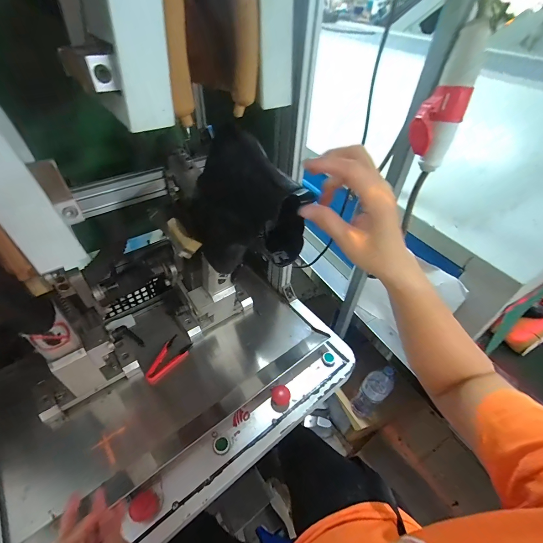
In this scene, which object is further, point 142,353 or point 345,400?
point 345,400

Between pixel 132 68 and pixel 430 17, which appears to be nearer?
pixel 132 68

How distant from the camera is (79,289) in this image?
1.570ft

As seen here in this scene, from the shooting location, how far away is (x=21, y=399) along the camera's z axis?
2.269ft

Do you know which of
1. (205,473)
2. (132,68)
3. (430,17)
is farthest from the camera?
(205,473)

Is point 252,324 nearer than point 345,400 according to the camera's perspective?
Yes

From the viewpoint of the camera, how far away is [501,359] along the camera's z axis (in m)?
0.86

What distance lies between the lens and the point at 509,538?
0.22 meters

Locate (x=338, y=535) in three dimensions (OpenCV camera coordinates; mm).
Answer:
(98, 388, 425)

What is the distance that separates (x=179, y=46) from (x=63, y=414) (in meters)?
0.65

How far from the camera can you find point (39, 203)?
27.3cm

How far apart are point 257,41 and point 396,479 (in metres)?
1.53

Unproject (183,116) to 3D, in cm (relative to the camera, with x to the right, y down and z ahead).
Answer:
(-9.6, -16.8, 31.5)

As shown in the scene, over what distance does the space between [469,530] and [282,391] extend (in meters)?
0.40

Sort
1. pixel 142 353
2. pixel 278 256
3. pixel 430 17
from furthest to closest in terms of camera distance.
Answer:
pixel 142 353 → pixel 430 17 → pixel 278 256

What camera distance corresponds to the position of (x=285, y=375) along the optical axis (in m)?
0.64

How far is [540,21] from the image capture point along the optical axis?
1.57 meters

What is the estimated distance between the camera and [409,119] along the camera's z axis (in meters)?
0.52

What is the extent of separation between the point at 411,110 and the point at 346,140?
10.97 inches

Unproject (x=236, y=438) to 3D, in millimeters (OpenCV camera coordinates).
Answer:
(-67, 317, 551)

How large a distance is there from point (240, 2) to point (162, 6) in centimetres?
9.1

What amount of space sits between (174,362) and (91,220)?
18.07 inches

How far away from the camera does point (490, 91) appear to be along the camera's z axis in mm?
727
